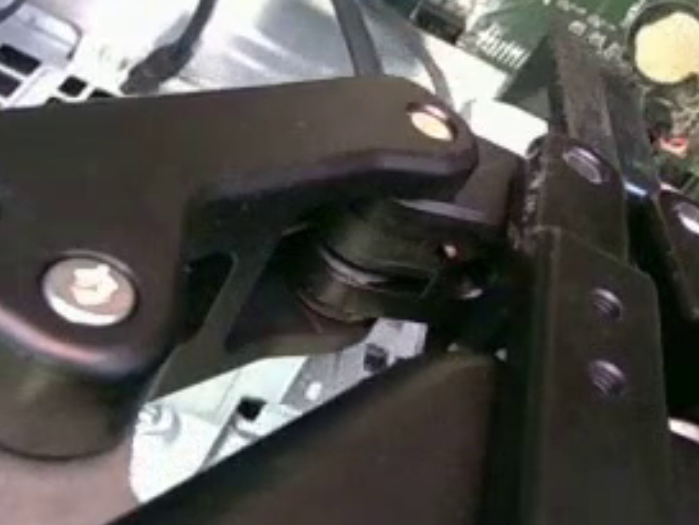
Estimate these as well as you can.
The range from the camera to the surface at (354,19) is 9.0 in.
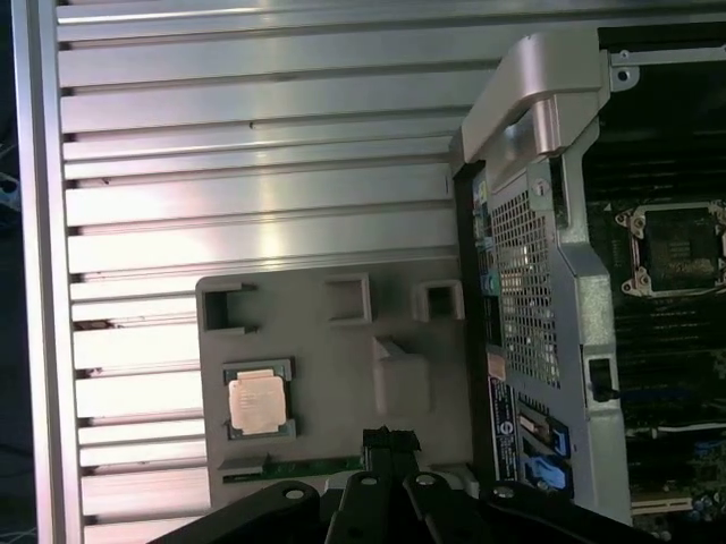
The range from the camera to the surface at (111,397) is 14.4 in.
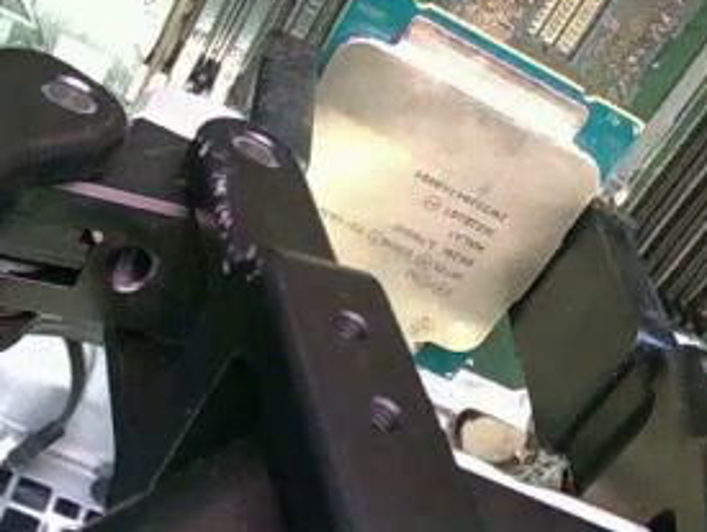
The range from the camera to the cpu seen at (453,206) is 5.7 in.
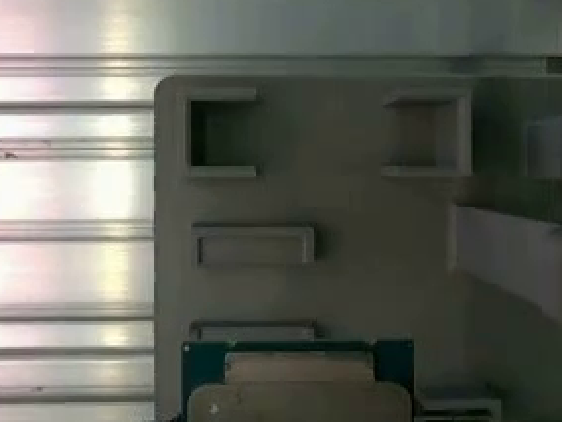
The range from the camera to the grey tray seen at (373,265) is 14.9 in.
